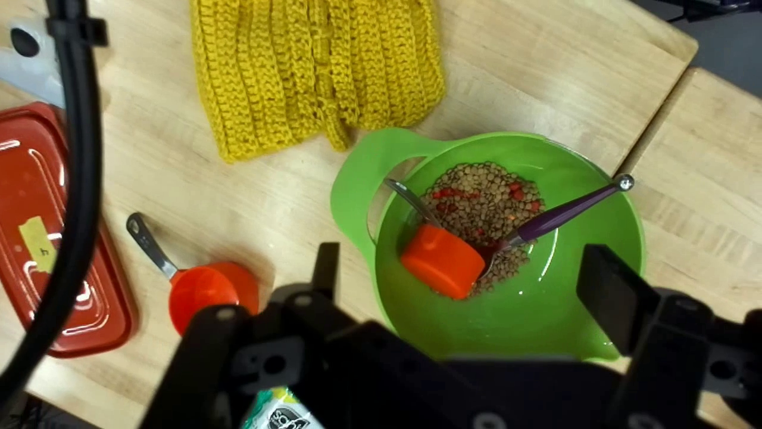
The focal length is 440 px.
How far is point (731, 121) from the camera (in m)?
0.36
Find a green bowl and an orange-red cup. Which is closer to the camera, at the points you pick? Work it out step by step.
Green bowl: pixel (523, 321), depth: about 37.4 cm
Orange-red cup: pixel (443, 261), depth: about 32.4 cm
Comparison: 32.4 < 37.4
Closer to the camera: orange-red cup
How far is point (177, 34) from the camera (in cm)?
36.9
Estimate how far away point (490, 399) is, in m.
0.07
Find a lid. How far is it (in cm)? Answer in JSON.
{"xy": [27, 185], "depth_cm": 40.0}
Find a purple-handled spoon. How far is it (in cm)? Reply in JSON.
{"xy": [554, 217], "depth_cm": 31.1}
